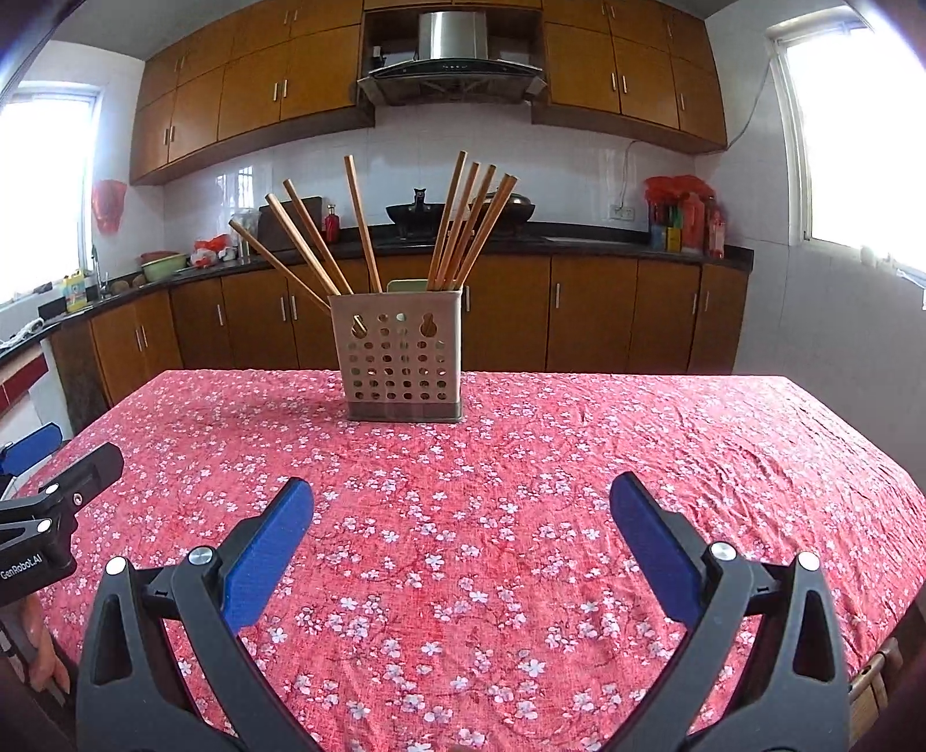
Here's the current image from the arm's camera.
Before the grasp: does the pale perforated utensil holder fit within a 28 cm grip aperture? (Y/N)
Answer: Y
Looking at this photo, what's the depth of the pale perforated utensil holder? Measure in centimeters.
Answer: 36 cm
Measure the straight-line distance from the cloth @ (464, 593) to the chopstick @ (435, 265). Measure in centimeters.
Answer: 27 cm
